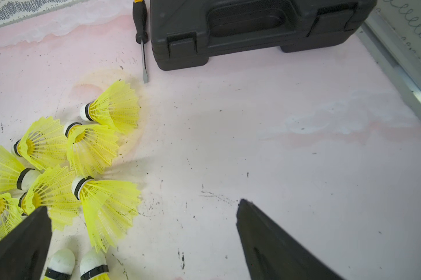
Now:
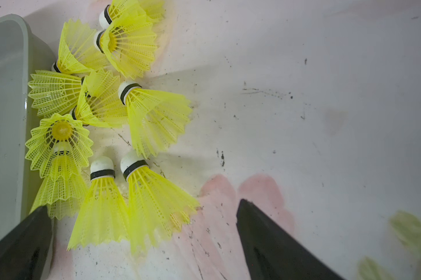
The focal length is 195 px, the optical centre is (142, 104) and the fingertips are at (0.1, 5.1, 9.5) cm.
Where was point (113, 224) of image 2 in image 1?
out of view
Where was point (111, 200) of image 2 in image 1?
out of view
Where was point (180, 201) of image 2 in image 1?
out of view
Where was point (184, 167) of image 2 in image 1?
[147, 267]
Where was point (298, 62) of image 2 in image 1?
[242, 174]
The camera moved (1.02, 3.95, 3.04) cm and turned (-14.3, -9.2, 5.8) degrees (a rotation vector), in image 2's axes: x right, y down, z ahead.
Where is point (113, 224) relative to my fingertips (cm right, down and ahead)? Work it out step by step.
Match in image 1: out of view, so can't triangulate
Depth by eye ~ 16.6 cm
Right of the camera ~ -2.4 cm
Down from the camera ~ 9.6 cm
Offset = (right, down, depth) - fingertips = (-2.4, 9.6, 16.6) - (0.1, 5.1, 9.5) = (-2.5, 4.5, 7.1) cm
Would closing now pinch that exact spot? no
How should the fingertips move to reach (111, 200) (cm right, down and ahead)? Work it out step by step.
Match in image 1: out of view, so can't triangulate
Depth by eye ~ 18.3 cm
Right of the camera ~ -2.9 cm
Down from the camera ~ 8.4 cm
Offset = (right, down, depth) - fingertips = (-2.9, 8.4, 18.3) - (0.1, 5.1, 9.5) = (-3.0, 3.3, 8.8) cm
Would closing now pinch that exact spot? no
